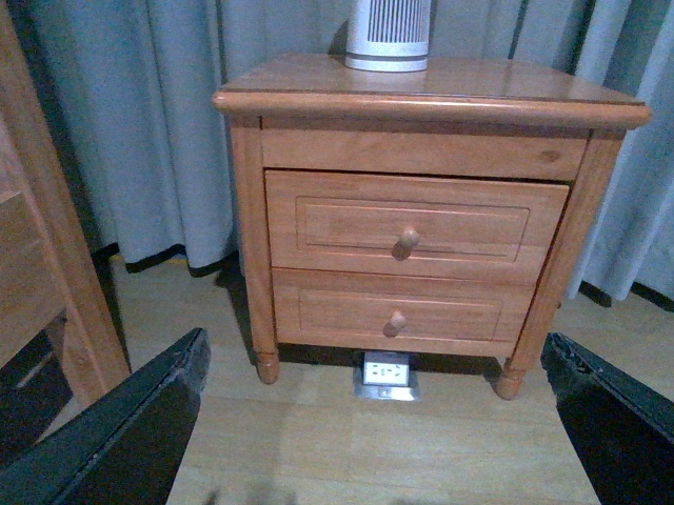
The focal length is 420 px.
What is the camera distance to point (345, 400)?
708mm

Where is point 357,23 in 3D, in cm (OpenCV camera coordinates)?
(2.8, -32.0, 56.8)

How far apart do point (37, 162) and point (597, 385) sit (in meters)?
0.510

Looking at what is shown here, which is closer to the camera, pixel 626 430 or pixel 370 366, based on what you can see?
pixel 626 430

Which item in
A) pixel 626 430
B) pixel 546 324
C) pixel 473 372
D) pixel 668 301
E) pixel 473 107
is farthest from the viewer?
pixel 668 301

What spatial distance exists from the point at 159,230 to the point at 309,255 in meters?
0.547

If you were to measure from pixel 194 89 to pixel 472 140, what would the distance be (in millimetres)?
520

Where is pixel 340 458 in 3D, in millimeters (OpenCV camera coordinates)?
(6, 296, 620)

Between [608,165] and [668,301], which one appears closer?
[608,165]

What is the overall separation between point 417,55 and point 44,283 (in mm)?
542

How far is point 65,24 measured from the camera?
2.330 feet

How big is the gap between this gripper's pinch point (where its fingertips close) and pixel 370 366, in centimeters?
69.1

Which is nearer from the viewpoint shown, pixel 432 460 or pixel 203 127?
pixel 432 460

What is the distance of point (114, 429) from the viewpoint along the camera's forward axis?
6.8 cm

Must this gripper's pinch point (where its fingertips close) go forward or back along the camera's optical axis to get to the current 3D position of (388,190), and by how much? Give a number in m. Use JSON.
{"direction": "forward", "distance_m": 0.392}

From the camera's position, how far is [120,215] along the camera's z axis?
2.804 feet

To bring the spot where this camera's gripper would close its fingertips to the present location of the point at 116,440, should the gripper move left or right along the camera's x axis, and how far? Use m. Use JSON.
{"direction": "left", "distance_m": 0.044}

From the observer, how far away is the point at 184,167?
812mm

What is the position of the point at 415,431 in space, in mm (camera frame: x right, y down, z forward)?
(124, 273, 658)

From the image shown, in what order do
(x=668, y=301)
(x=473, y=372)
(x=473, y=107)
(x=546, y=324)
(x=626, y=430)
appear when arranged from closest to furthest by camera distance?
(x=626, y=430) → (x=473, y=107) → (x=546, y=324) → (x=473, y=372) → (x=668, y=301)

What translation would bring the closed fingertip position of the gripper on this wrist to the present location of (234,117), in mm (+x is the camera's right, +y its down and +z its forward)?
(-119, -173, 349)

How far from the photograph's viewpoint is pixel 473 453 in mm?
627

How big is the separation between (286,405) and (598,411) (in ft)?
2.173

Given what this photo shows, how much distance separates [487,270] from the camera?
0.545 meters

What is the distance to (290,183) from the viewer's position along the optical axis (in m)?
0.497

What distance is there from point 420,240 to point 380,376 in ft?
1.059

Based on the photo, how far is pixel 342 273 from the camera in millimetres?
566
